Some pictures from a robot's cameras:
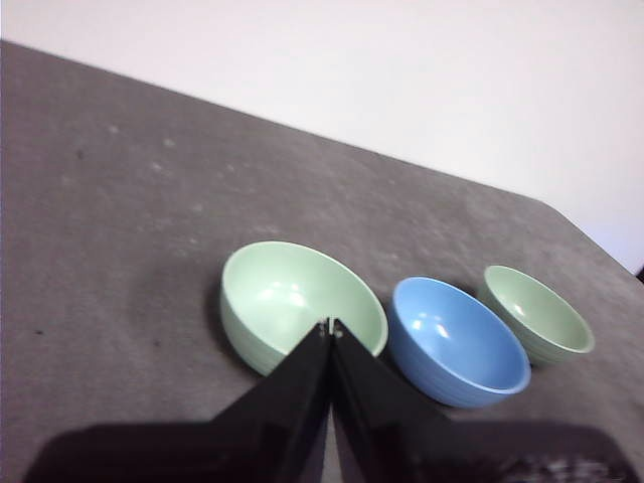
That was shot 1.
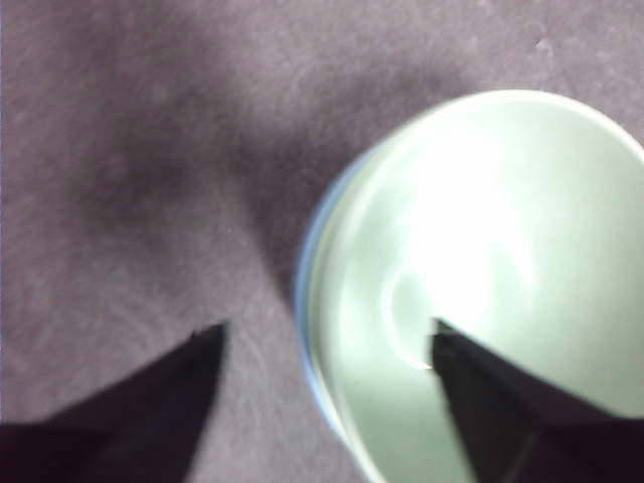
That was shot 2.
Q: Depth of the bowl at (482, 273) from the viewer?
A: 217 mm
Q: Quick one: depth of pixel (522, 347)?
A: 208 mm
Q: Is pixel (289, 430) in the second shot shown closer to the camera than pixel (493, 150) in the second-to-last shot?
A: yes
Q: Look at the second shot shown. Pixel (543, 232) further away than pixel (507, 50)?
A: no
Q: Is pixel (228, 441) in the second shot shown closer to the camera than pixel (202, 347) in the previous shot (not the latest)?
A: yes
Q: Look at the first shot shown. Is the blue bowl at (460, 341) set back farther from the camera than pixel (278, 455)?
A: yes
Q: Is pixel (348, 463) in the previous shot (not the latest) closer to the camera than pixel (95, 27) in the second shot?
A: yes
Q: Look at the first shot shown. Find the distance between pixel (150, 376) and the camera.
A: 303 mm
